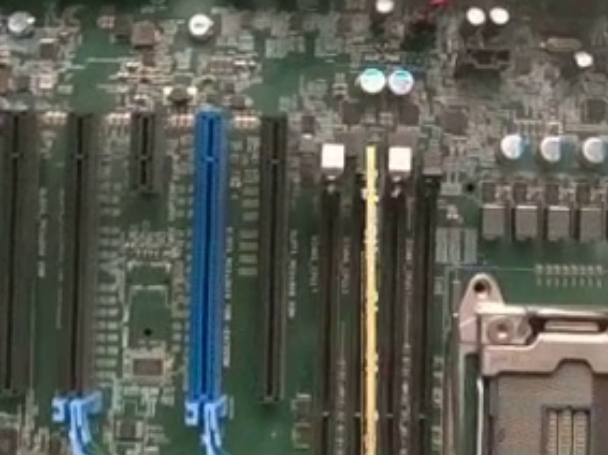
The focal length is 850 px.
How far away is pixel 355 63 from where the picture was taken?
27.5 centimetres

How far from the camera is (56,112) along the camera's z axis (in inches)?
10.87

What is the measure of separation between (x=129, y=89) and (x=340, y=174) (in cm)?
7.4

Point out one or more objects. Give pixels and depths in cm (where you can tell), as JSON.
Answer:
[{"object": "ram", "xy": [372, 316]}, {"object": "empty processor socket", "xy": [568, 423], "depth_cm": 26.9}]

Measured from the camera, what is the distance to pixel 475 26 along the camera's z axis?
0.26 m

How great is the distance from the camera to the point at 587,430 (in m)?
0.27

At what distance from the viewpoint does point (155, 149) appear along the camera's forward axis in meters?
0.27

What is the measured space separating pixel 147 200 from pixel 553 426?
0.15 m

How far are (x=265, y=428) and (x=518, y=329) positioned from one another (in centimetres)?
8.7

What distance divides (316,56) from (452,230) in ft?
0.23

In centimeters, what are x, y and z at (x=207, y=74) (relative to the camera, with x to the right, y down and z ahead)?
(-3.1, -5.0, 27.6)

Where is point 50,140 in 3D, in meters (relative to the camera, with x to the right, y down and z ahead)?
(-0.082, -0.028, 0.276)

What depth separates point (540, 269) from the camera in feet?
0.89

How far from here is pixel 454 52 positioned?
27.4cm

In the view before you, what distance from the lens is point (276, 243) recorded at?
26.5 cm
